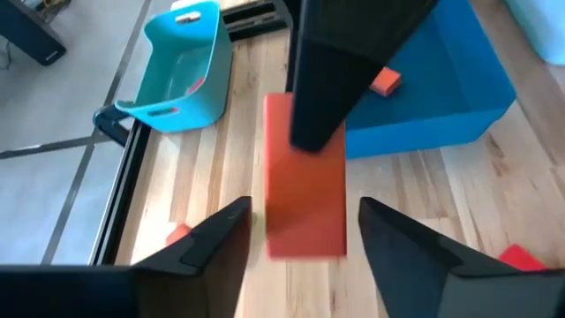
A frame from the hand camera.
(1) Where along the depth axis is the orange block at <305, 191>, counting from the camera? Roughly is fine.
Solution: 10 centimetres
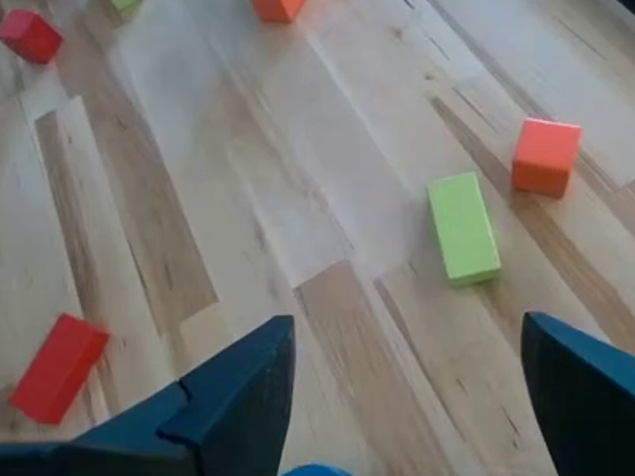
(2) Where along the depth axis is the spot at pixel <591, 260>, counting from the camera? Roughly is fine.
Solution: 27 centimetres
